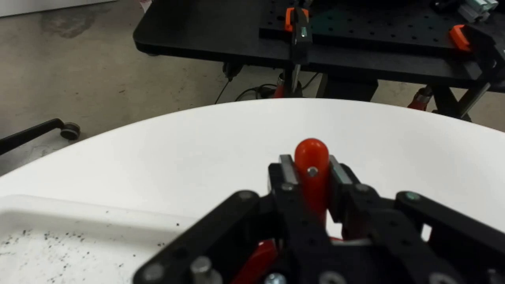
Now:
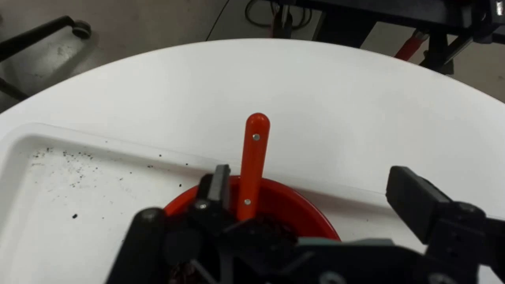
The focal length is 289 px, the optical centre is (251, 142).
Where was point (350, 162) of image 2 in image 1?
hidden
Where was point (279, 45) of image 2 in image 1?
[296, 104]
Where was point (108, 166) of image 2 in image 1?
[104, 249]
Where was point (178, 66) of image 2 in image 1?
[190, 128]
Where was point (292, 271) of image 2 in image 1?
on the gripper
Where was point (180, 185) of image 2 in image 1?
hidden
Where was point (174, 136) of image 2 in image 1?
[189, 205]
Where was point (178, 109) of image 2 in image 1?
[192, 174]
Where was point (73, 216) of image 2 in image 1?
out of view
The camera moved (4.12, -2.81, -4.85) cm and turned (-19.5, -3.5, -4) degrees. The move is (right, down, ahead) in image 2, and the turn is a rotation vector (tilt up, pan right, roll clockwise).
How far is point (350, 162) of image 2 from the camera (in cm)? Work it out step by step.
Match in image 1: hidden, so can't triangulate
Depth ≈ 29.4 cm
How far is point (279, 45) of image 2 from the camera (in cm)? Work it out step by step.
Match in image 1: (296, 104)
Lens distortion: small
With the camera's turn undone = (296, 104) rotated by (19.5, 3.5, 4) degrees = (327, -2)
Shift in x = 327 - 279 = 48 px
Pixels from centre = 327 - 251 = 76 px
Depth = (focal length × move right - pixels from centre × move ahead) / shift = (289 × 4.12 - 76 × (-4.85)) / 48 = (1190.68 - (-368.6)) / 48 = 1559.28 / 48 = 32.5 cm
